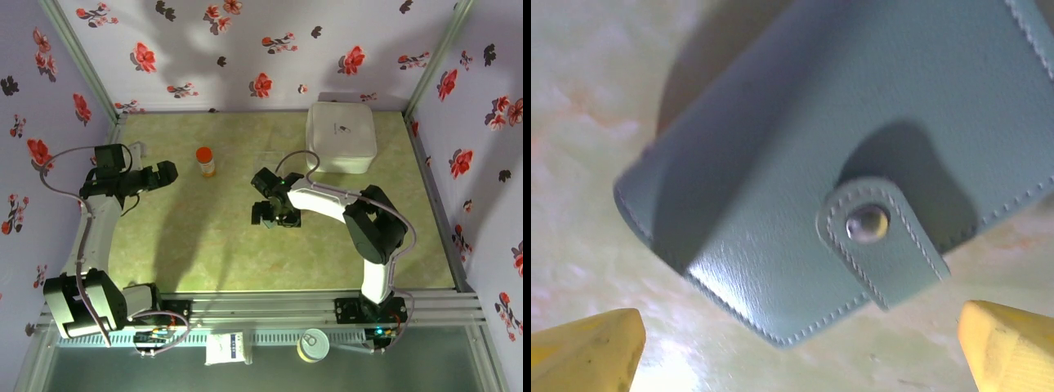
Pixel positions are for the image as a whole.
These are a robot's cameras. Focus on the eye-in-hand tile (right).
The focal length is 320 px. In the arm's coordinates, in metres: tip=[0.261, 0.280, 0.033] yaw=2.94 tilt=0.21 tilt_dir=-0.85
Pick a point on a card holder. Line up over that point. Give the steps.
Card holder: at (800, 155)
Spot straight below the gripper: (802, 313)
Error right in the picture ≈ 0.001 m
Error up in the picture ≈ 0.048 m
Picture right, in the arm's axes = (cos(yaw), sin(yaw)) = (cos(2.94), sin(2.94)) = (-0.980, 0.200)
Picture up, in the arm's axes = (-sin(yaw), cos(yaw)) = (-0.200, -0.980)
Move = error right × picture right + error up × picture up = 0.001 × (-0.980, 0.200) + 0.048 × (-0.200, -0.980) = (-0.011, -0.047) m
Goal = tip + move = (0.261, 0.280) + (-0.011, -0.047) = (0.250, 0.233) m
Distance to move = √((-0.011)² + (-0.047)²) = 0.048 m
Already lined up (within 0.02 m)? 0.048 ≥ 0.02, so no
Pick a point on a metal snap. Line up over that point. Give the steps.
Metal snap: at (867, 222)
Spot straight below the gripper: (802, 313)
Error right in the picture ≈ 0.018 m
Error up in the picture ≈ 0.032 m
Picture right, in the arm's axes = (cos(yaw), sin(yaw)) = (cos(2.94), sin(2.94)) = (-0.980, 0.200)
Picture up, in the arm's axes = (-sin(yaw), cos(yaw)) = (-0.200, -0.980)
Move = error right × picture right + error up × picture up = 0.018 × (-0.980, 0.200) + 0.032 × (-0.200, -0.980) = (-0.024, -0.028) m
Goal = tip + move = (0.261, 0.280) + (-0.024, -0.028) = (0.237, 0.252) m
Distance to move = √((-0.024)² + (-0.028)²) = 0.037 m
Already lined up (within 0.02 m)? 0.037 ≥ 0.02, so no
